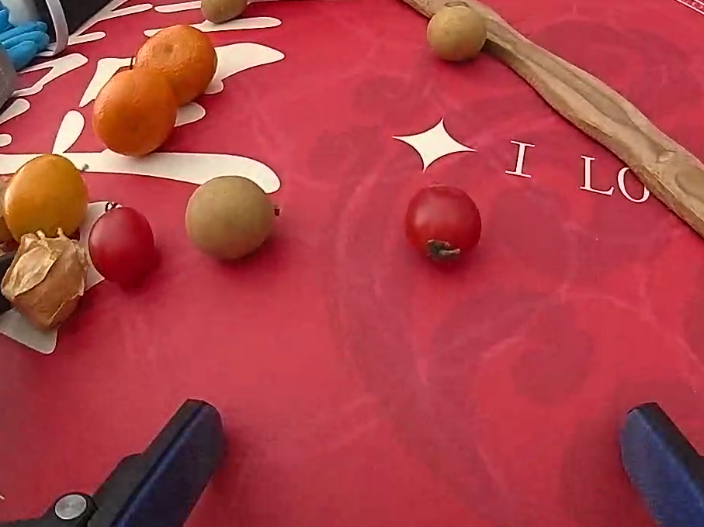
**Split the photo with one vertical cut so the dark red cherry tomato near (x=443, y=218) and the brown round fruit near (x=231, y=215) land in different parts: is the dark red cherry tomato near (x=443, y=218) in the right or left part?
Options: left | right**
right

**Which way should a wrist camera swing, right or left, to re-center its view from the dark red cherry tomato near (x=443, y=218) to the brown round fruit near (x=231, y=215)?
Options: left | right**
left

